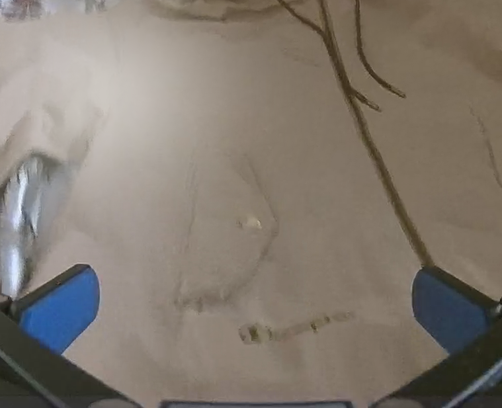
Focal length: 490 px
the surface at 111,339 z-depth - 307 mm
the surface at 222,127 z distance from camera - 456 mm
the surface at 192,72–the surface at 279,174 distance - 161 mm
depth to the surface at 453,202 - 387 mm
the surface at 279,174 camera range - 421 mm
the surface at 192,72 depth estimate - 499 mm
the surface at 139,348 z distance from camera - 306 mm
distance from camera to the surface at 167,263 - 357 mm
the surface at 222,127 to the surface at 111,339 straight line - 229 mm
